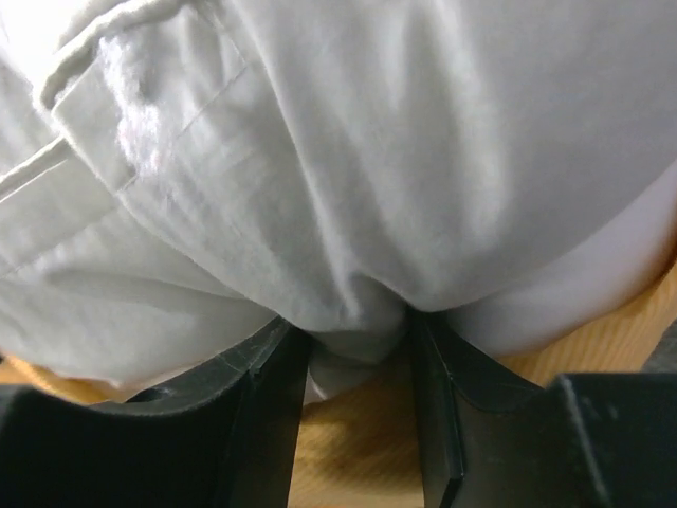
farther from camera (the spot at 33,288 vs the spot at 110,86):
The spot at 33,288.
the spot at 314,362 observed depth:
0.136 m.
measured depth of the spot at 568,365:
0.132 m.
distance camera to the spot at 354,436:
0.140 m.
depth to the spot at 435,344:
0.098 m.
camera-to-spot at 318,168 distance:
0.096 m.
the spot at 33,288 ↔ the spot at 435,344 distance:
0.106 m.
